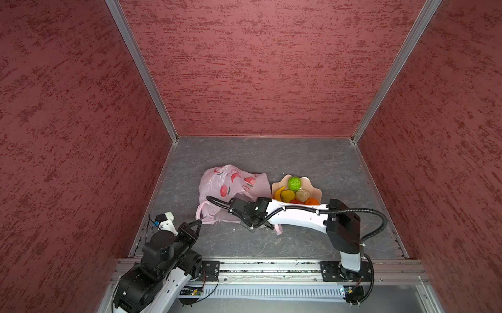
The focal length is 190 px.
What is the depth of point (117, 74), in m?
0.764
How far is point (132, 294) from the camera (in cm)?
43.6
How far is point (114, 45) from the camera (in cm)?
74.6
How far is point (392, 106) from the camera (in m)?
0.945
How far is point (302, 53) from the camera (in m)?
0.857
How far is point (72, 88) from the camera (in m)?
0.575
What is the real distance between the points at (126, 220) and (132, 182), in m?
0.163
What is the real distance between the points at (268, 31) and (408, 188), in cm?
91.0
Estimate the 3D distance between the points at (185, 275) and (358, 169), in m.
0.989
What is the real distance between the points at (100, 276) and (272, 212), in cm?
68.0
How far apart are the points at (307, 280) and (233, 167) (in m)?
0.543
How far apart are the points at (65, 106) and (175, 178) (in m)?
0.564
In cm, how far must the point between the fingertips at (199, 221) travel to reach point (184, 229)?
11.0
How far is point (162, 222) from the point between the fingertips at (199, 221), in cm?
13.0
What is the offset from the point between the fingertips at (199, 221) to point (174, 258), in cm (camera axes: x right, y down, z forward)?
-2.3, 5.0, -15.7
